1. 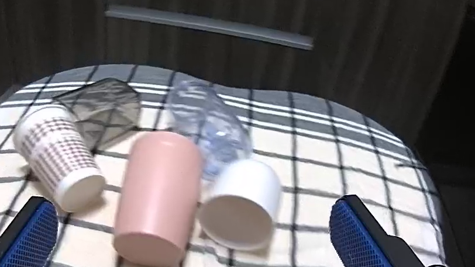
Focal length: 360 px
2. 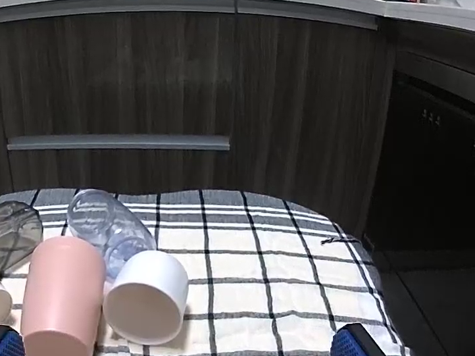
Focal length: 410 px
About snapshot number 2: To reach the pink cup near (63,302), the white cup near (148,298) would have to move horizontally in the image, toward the left.
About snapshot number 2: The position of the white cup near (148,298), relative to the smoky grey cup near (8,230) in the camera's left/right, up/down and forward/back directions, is 0.166m right, 0.049m down and 0.110m back.
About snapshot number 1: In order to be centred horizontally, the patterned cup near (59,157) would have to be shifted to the right.
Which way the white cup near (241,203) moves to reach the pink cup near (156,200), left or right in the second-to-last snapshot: left.
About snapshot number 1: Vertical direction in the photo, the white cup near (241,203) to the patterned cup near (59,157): up.
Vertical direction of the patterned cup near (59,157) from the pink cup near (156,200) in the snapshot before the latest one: up
